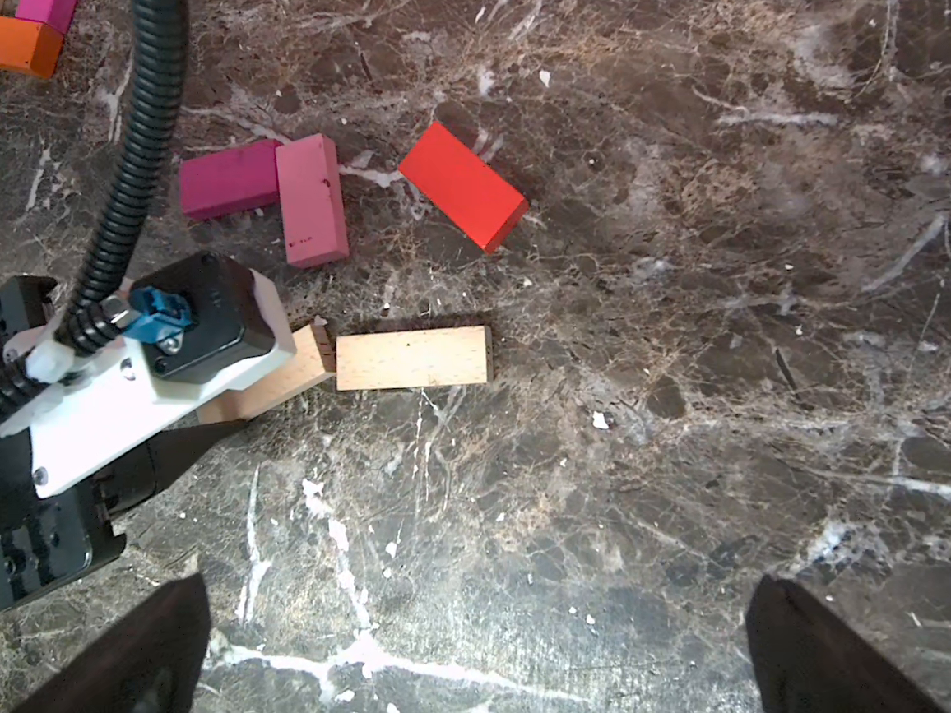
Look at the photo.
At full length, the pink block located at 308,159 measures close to 6.4 cm.
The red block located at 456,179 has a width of 2.9 cm.
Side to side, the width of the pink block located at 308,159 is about 3.2 cm.
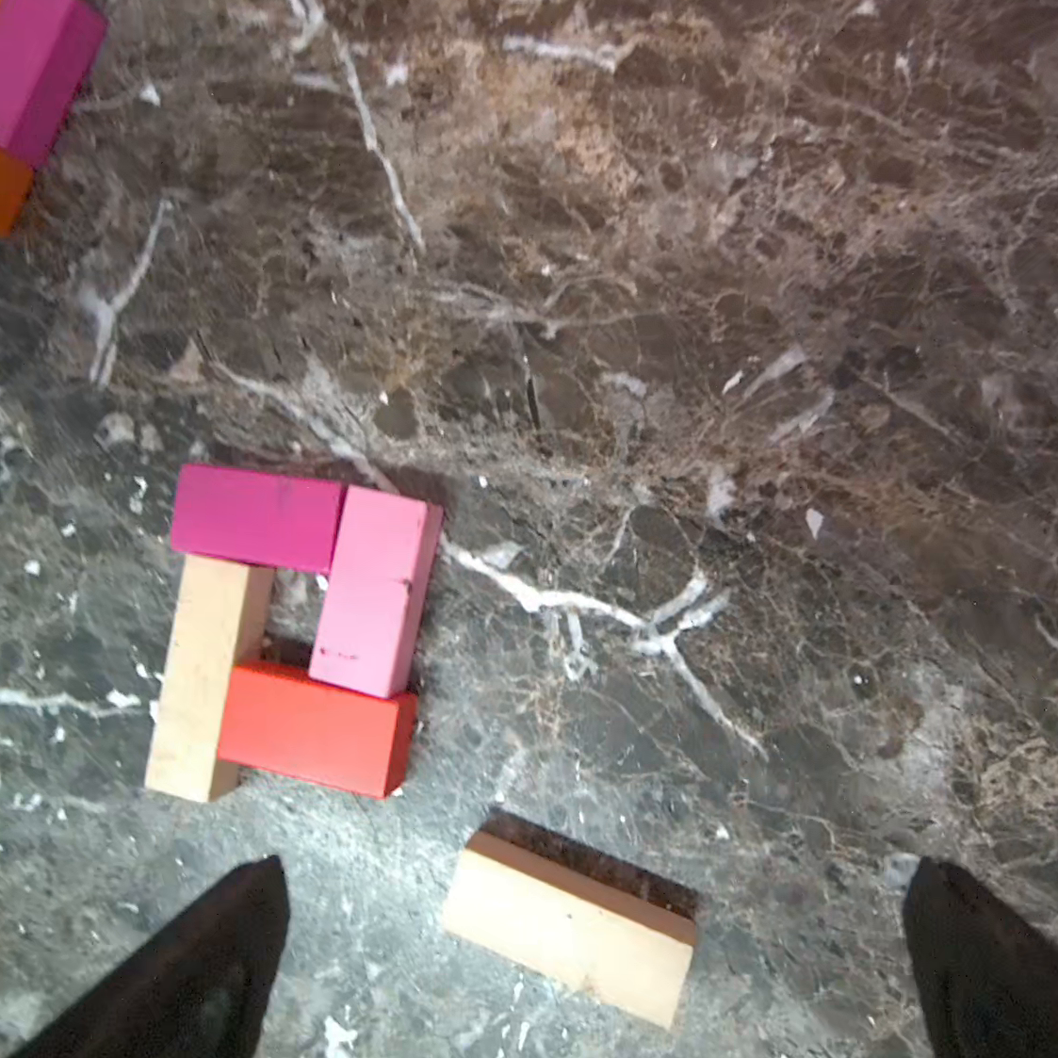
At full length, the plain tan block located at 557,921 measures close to 7.4 cm.
